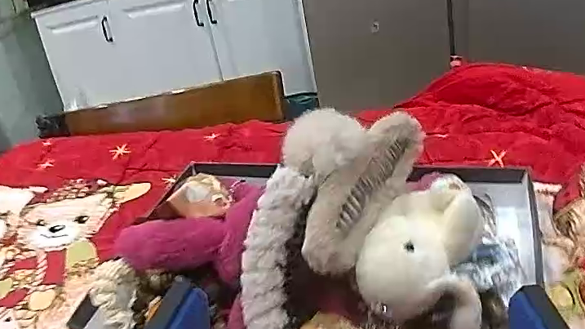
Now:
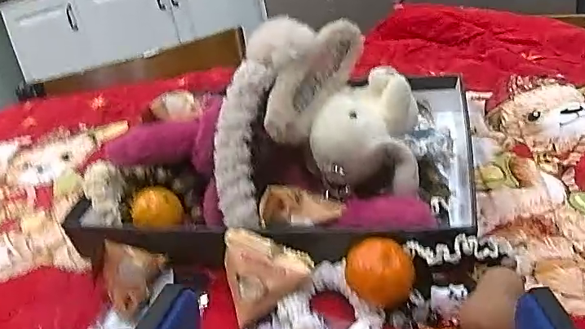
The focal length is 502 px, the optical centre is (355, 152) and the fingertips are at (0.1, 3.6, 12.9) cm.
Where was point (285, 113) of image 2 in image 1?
[327, 240]
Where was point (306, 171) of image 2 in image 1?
[349, 298]
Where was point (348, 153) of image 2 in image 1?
[401, 296]
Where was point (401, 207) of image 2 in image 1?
out of view
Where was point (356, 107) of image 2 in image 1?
[414, 235]
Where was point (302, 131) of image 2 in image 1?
[346, 261]
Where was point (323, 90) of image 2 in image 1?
[373, 201]
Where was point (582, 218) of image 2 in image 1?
out of view
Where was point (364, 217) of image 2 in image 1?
out of view
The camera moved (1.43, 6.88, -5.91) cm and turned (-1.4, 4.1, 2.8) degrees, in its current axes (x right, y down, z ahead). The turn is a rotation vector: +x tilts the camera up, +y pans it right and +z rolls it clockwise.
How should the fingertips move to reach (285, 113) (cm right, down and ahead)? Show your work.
Match in image 1: (327, 240)
Lens distortion: small
Without the rotation = (327, 240) rotated by (1.4, -4.1, -2.8) degrees = (295, 230)
Shift in y = 230 − 113 = 117 px
Pixels from centre = 230 − 152 = 78 px
Depth = (focal length × move down − pixels from centre × move ahead) / shift = (502 × 6.88 − 78 × (-5.91)) / 117 = (3453.76 − (-460.98)) / 117 = 3914.74 / 117 = 33.5 cm
Right of the camera = (x − centre x) × depth / focal length = (285 − 355) × 33.5 / 502 = -4.7 cm
Down from the camera = (y − centre y) × depth / focal length = (113 − 152) × 33.5 / 502 = -2.6 cm
From the fingertips = (right, down, depth) − fingertips = (-4.7, -2.6, 33.5) − (0.1, 3.6, 12.9) = (-4.8, -6.2, 20.6) cm
Between the fingers? no
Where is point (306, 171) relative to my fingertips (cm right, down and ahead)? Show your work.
Match in image 1: (349, 298)
Lens distortion: small
Without the rotation = (349, 298) rotated by (1.4, -4.1, -2.8) degrees = (320, 286)
Shift in y = 286 − 171 = 115 px
Pixels from centre = 286 − 152 = 134 px
Depth = (focal length × move down − pixels from centre × move ahead) / shift = (502 × 6.88 − 134 × (-5.91)) / 115 = (3453.76 − (-791.94)) / 115 = 4245.7 / 115 = 36.9 cm
Right of the camera = (x − centre x) × depth / focal length = (306 − 355) × 36.9 / 502 = -3.6 cm
Down from the camera = (y − centre y) × depth / focal length = (171 − 152) × 36.9 / 502 = 1.4 cm
From the fingertips = (right, down, depth) − fingertips = (-3.6, 1.4, 36.9) − (0.1, 3.6, 12.9) = (-3.7, -2.2, 24.0) cm
Between the fingers? no
